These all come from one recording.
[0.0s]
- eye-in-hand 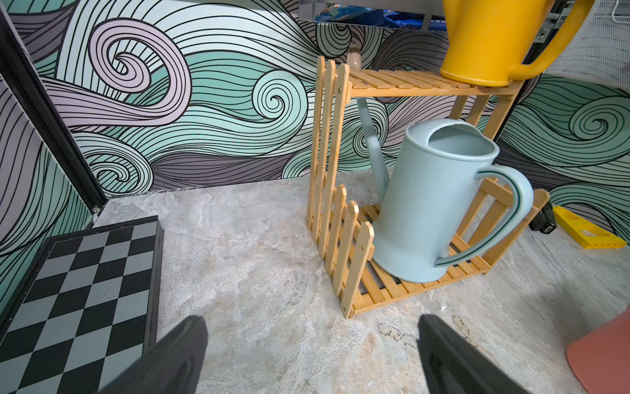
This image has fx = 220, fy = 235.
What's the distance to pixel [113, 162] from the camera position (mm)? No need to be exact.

504

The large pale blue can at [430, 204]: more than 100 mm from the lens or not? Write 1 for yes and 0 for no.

1

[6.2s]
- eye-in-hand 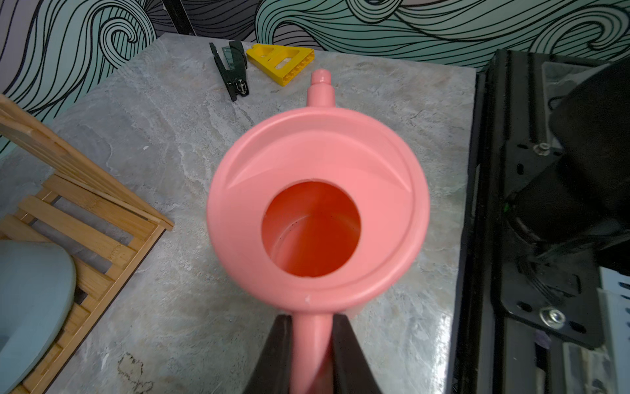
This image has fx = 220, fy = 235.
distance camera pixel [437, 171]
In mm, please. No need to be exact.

275

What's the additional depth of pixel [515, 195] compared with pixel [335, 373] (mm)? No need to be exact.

167

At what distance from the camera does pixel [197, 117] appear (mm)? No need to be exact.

375

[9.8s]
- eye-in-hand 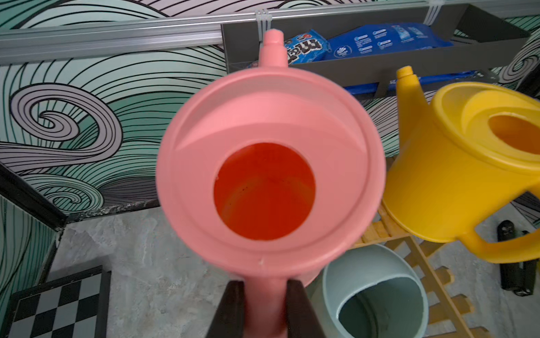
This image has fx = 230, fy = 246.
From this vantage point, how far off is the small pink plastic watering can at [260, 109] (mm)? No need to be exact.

104

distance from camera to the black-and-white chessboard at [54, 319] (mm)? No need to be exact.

409

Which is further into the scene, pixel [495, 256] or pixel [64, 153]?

pixel [64, 153]

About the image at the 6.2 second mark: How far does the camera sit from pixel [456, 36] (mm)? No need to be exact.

388

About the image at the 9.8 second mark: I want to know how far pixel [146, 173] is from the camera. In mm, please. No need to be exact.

554

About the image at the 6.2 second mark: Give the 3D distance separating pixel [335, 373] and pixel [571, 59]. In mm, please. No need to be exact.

552

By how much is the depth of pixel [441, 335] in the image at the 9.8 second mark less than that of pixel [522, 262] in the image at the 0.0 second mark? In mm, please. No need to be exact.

67

